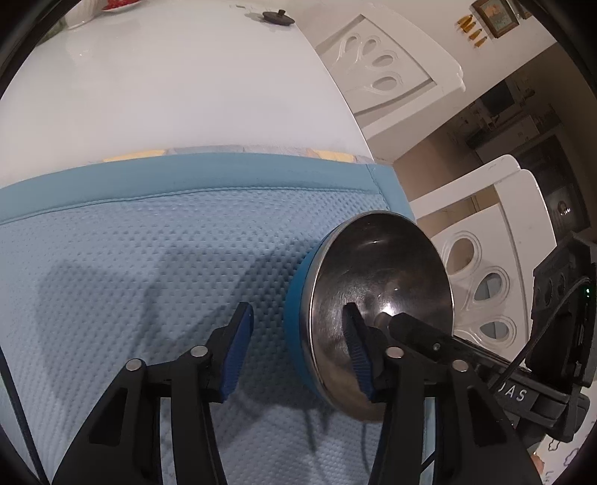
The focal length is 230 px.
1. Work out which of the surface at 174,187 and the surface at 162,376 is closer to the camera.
the surface at 162,376
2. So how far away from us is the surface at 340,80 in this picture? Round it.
38 cm
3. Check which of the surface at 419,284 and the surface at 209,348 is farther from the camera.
the surface at 419,284
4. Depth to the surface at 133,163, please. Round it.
13 cm
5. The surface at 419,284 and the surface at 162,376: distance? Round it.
16 cm
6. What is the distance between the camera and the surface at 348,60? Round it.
36 cm
